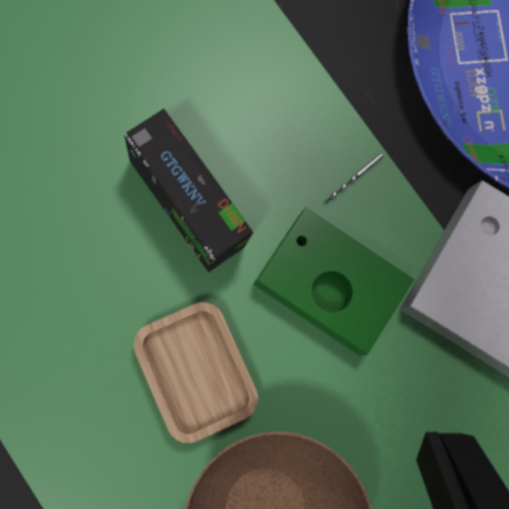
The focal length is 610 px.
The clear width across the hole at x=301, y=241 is 0.7 centimetres.
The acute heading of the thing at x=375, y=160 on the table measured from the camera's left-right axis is 41°.
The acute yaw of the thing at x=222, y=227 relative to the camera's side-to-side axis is 54°.
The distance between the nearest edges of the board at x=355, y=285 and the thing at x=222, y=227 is 1.7 centimetres.
